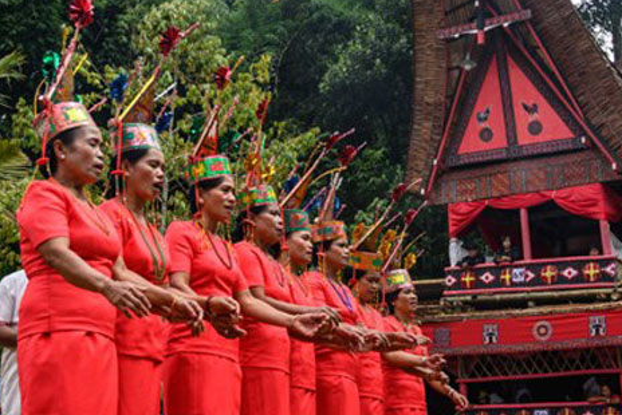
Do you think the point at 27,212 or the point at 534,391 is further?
the point at 534,391

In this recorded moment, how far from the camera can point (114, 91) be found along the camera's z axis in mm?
4348

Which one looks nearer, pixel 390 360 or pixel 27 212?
pixel 27 212

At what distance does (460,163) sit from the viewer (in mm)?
17471

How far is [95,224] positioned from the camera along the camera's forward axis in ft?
12.4

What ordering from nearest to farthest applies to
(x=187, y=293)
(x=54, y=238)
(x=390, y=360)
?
(x=54, y=238) < (x=187, y=293) < (x=390, y=360)

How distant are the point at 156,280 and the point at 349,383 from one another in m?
1.80

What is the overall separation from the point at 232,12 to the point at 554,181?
904 cm

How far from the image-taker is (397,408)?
6.30 meters

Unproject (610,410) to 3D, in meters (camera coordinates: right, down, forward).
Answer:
(3.95, 2.68, 13.89)

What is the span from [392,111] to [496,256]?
532 centimetres

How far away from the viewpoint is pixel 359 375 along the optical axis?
597 centimetres

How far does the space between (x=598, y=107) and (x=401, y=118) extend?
6252mm

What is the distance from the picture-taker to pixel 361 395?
19.5 ft

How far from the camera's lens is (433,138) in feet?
57.4

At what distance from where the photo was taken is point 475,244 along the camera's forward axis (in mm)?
20465

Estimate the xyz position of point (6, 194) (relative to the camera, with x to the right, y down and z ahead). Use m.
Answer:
(-3.85, -0.16, 13.06)

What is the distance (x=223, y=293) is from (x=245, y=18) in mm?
18238

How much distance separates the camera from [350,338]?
5.13 meters

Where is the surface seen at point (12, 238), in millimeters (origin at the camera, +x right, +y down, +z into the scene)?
(-3764, 398, 13067)

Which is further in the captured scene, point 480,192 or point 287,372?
point 480,192

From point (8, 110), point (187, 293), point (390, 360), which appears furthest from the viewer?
point (8, 110)

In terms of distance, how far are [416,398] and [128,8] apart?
555 inches
